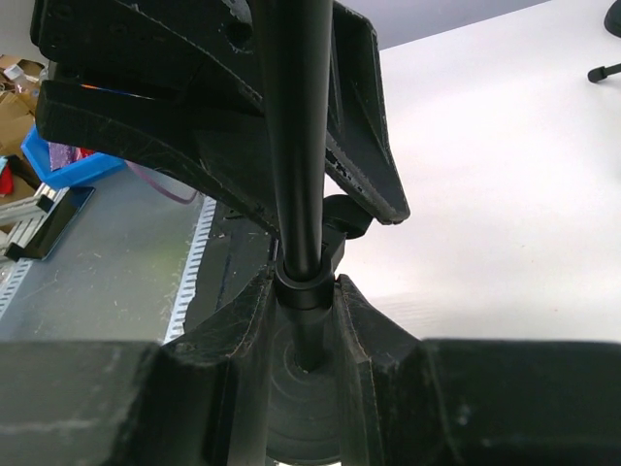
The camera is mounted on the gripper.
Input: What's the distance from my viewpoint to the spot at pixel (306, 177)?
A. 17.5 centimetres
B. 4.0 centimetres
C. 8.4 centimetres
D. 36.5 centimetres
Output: C
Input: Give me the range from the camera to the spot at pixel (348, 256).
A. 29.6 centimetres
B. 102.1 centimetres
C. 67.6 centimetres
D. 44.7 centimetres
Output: D
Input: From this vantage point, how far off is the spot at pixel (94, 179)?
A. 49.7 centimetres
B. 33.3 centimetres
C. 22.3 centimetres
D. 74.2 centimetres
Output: D
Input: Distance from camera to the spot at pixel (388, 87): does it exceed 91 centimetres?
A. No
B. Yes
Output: A
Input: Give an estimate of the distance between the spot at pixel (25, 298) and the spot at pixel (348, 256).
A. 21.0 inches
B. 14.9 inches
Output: A
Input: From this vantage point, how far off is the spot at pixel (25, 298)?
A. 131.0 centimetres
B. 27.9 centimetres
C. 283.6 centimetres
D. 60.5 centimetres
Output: D
